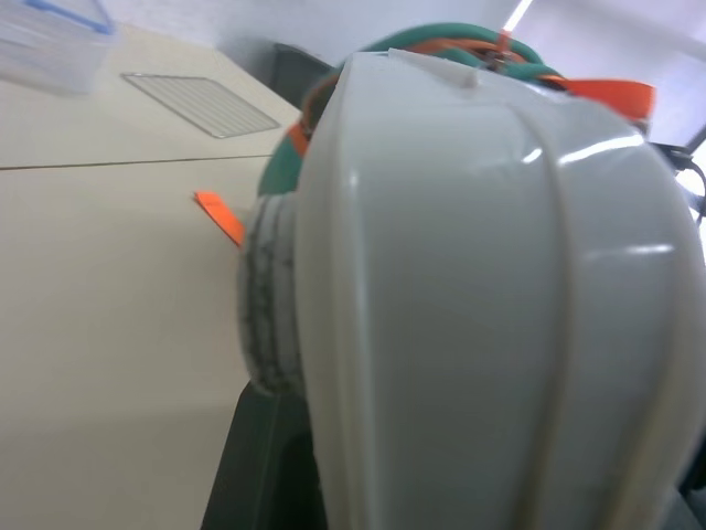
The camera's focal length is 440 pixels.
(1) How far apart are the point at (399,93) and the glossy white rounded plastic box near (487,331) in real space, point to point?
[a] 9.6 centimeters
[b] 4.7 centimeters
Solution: b
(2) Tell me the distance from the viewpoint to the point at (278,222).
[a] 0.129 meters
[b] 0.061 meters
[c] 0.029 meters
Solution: b
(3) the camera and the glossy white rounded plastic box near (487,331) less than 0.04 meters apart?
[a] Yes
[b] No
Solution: b
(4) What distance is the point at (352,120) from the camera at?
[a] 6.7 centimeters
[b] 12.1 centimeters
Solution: a
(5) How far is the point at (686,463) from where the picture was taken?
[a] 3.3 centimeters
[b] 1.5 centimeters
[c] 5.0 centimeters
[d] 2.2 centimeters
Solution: c
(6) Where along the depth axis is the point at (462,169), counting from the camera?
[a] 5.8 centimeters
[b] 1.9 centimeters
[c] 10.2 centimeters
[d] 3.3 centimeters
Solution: a
